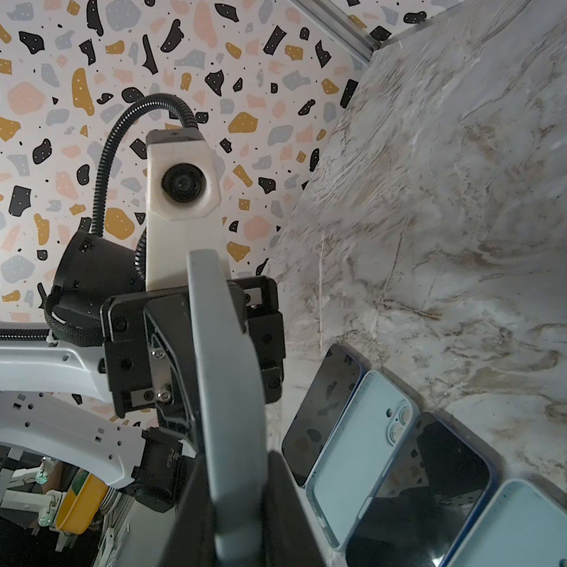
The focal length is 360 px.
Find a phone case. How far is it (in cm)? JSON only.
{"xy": [364, 441], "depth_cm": 35.6}
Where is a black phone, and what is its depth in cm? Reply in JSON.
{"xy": [332, 387], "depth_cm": 41.9}
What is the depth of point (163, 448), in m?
0.516
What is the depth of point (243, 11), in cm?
70.6
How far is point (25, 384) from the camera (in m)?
0.338
